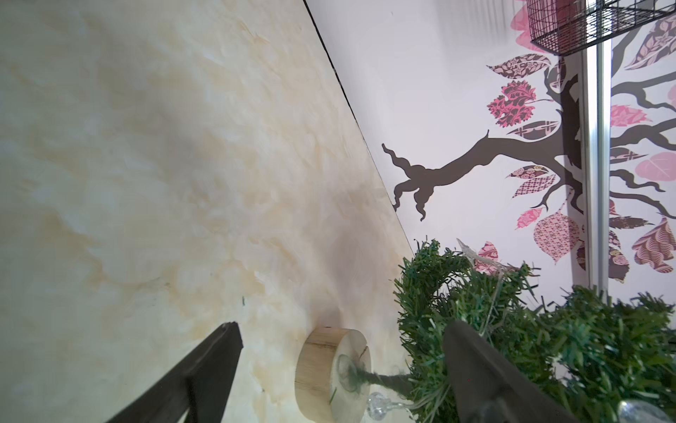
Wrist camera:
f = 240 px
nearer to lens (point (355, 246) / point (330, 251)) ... Point (330, 251).
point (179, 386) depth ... 6.6 centimetres.
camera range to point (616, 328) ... 14.7 centimetres.
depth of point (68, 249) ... 14.8 centimetres.
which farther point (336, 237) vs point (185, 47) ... Point (336, 237).
